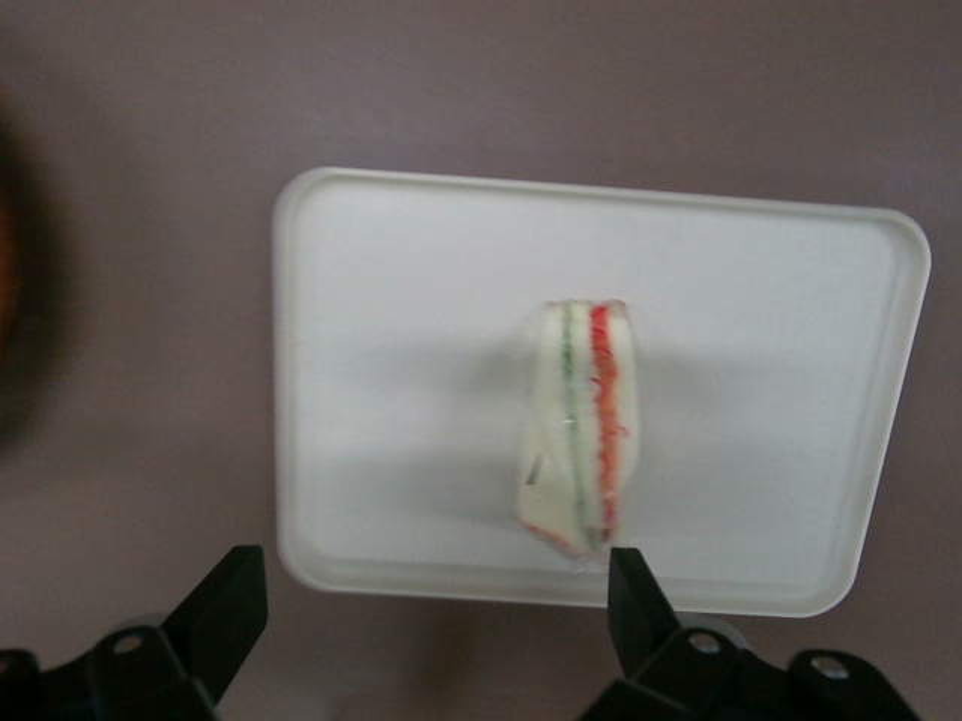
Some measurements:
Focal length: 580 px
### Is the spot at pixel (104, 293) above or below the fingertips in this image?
above

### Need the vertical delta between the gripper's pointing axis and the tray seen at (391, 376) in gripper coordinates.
up by 1.5cm

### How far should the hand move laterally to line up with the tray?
left by 4.4cm

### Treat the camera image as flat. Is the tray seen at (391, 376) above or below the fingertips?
above

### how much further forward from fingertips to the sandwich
16.1cm

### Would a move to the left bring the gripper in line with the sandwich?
no

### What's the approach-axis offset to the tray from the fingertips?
20.1cm

